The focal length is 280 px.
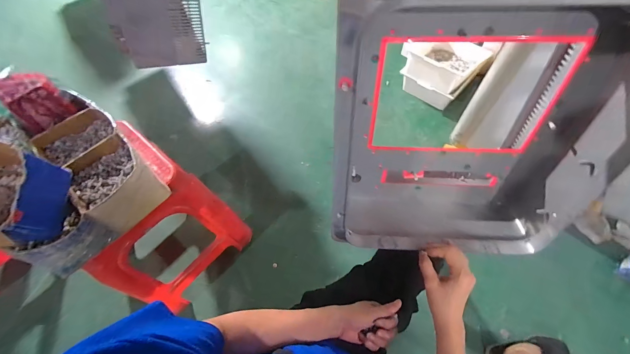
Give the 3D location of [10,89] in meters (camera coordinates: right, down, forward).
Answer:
(-0.676, -0.195, 0.620)

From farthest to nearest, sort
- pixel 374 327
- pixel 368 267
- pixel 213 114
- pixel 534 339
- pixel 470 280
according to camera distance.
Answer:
1. pixel 213 114
2. pixel 534 339
3. pixel 368 267
4. pixel 374 327
5. pixel 470 280

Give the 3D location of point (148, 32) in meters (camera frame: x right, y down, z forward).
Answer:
(-0.448, -0.391, 0.753)

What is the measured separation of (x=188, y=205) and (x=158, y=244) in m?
0.466

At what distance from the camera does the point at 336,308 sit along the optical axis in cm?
49.1

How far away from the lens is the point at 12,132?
668mm

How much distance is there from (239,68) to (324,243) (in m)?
1.022

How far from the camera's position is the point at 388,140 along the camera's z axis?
129.7cm

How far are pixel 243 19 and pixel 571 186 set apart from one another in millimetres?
1889

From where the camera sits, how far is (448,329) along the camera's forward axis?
0.408 meters

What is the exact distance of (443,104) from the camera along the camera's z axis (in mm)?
1337

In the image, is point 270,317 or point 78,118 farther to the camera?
point 78,118

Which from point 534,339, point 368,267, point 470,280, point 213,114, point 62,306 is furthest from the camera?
point 213,114

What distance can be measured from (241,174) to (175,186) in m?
0.491

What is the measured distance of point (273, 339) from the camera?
434mm

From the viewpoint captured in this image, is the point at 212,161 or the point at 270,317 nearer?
the point at 270,317

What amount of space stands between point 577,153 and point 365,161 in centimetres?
32.6

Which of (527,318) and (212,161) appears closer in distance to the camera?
(527,318)

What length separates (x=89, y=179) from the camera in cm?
57.8

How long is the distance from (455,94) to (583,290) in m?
0.870

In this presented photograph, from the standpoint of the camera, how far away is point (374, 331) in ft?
1.570

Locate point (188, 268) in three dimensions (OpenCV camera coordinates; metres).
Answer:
(-0.407, 0.295, 0.901)

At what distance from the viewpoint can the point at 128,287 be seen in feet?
2.538
